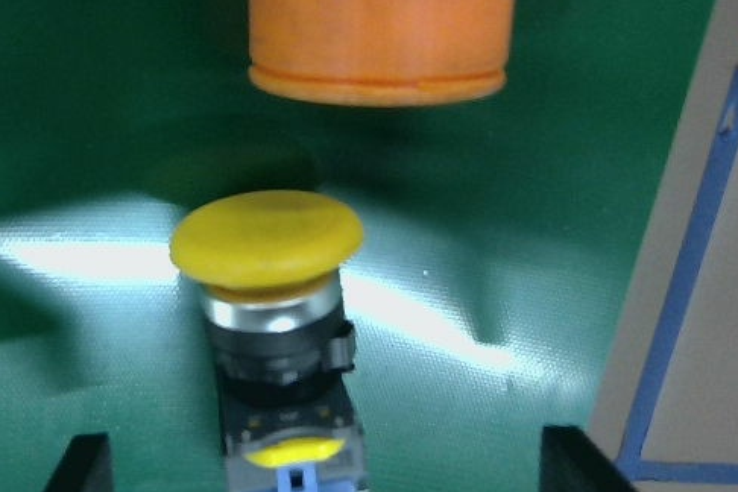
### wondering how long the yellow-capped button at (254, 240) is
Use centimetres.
3.7 cm.

